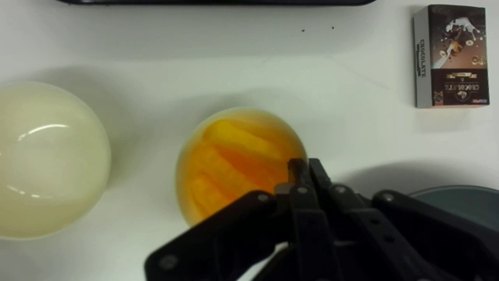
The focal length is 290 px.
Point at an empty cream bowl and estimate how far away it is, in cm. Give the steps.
Location: (50, 167)
Edge pixels: (55, 86), (55, 232)
Span in pixels = 232 - 86 = 146 px
Real span ≈ 8.3 cm
Depth = focal length · real span / span in pixels = 290 · 8.3 / 146 = 16.5 cm
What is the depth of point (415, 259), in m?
0.08
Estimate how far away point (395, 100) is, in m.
0.23
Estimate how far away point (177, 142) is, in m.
0.20
